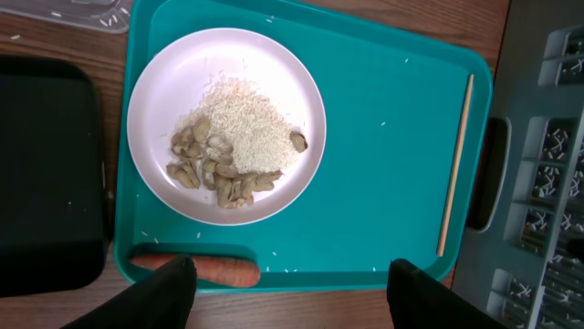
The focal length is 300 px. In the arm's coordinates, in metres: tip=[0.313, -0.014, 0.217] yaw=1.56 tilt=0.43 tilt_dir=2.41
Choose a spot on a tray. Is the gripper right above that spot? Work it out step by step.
Tray: pixel (361, 220)
Going straight down, the gripper lands at: (231, 172)
Offset right in the image ≈ 0.157 m
Offset up in the image ≈ -0.069 m
Image right, in the arm's axes = (cos(yaw), sin(yaw)) = (cos(1.56), sin(1.56)) = (0.011, 1.000)
Image up, in the arm's axes = (-sin(yaw), cos(yaw)) = (-1.000, 0.011)
Move = offset right · image right + offset up · image up = 0.157 · (0.011, 1.000) + (-0.069) · (-1.000, 0.011) = (0.071, 0.156) m
Target = tip + move = (0.313, -0.014) + (0.071, 0.156) = (0.384, 0.142) m
Distance to move = √(0.071² + 0.156²) = 0.171 m
Lined up (within 0.02 m)? 0.171 ≥ 0.02, so no
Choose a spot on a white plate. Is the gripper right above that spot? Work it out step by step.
White plate: pixel (228, 53)
Going straight down, the gripper lands at: (231, 172)
Offset right in the image ≈ 0.000 m
Offset up in the image ≈ 0.112 m
Image right, in the arm's axes = (cos(yaw), sin(yaw)) = (cos(1.56), sin(1.56)) = (0.011, 1.000)
Image up, in the arm's axes = (-sin(yaw), cos(yaw)) = (-1.000, 0.011)
Move = offset right · image right + offset up · image up = 0.000 · (0.011, 1.000) + 0.112 · (-1.000, 0.011) = (-0.112, 0.001) m
Target = tip + move = (0.313, -0.014) + (-0.112, 0.001) = (0.201, -0.013) m
Distance to move = √((-0.112)² + 0.001²) = 0.112 m
Lined up (within 0.02 m)? 0.112 ≥ 0.02, so no
